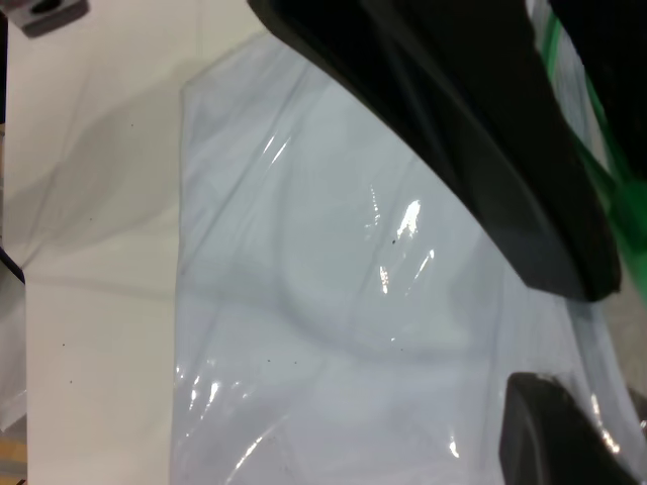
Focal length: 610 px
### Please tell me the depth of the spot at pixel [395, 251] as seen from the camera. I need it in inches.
9.6 inches

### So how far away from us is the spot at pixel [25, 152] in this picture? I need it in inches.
18.7 inches

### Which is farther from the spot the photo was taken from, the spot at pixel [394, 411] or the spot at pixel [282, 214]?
the spot at pixel [282, 214]

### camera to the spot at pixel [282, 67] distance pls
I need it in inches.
13.2 inches

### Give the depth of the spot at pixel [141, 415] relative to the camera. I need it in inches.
11.2 inches

